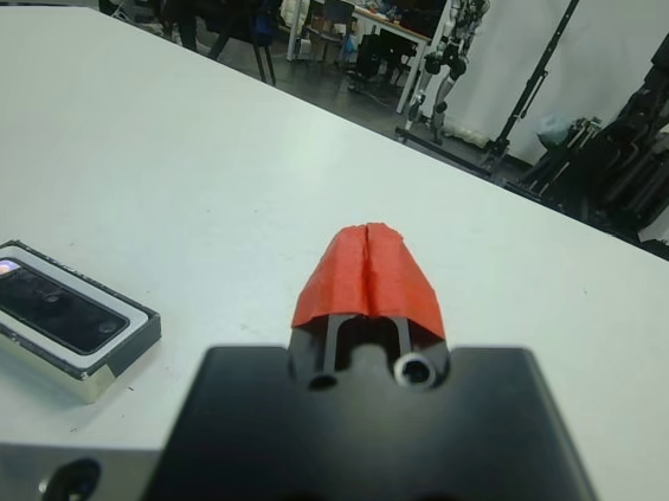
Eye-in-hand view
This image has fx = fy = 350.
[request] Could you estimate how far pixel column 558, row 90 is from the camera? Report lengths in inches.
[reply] Close to 99.8 inches.
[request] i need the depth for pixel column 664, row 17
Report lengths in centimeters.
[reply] Its depth is about 206.3 centimeters.
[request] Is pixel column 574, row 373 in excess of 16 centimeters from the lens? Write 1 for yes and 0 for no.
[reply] 1
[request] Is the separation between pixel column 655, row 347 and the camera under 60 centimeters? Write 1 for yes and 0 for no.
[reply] 1
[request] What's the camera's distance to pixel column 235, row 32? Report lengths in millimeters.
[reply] I'd say 2440 millimeters.
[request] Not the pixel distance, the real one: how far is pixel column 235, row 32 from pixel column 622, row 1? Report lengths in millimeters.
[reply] It comes to 2526 millimeters.
